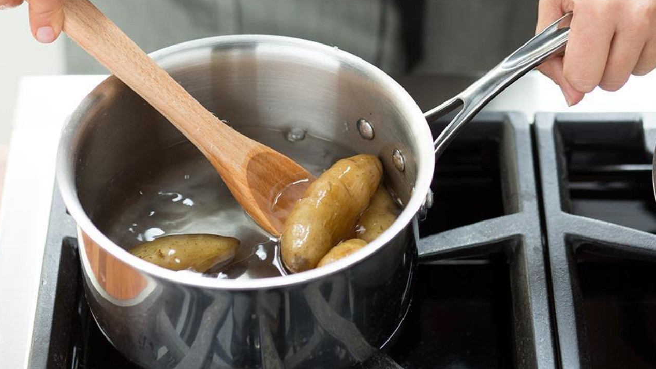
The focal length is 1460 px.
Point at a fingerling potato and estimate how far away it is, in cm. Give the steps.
Location: (328, 211)
Edges: (284, 265), (373, 156)
Size in the image = √((373 - 284)² + (265 - 156)²) = 141 px
Actual size ≈ 7.0 cm
Depth = focal length · actual size / size in the image = 1460 · 7.0 / 141 = 72.5 cm
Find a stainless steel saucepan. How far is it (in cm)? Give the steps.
Location: (290, 304)
Edges: (108, 337), (567, 20)
Size in the image = √((567 - 108)² + (337 - 20)²) = 558 px
Actual size ≈ 26.4 cm
Depth = focal length · actual size / size in the image = 1460 · 26.4 / 558 = 69.1 cm
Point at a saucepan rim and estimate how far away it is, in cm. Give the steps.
Location: (261, 282)
Edges: (62, 197), (432, 145)
Size in the image = √((432 - 62)² + (197 - 145)²) = 374 px
Actual size ≈ 17.5 cm
Depth = focal length · actual size / size in the image = 1460 · 17.5 / 374 = 68.3 cm
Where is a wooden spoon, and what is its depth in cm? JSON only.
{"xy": [192, 119], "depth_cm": 74.3}
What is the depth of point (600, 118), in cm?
82.2
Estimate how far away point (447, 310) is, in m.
0.778
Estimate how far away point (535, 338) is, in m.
0.705
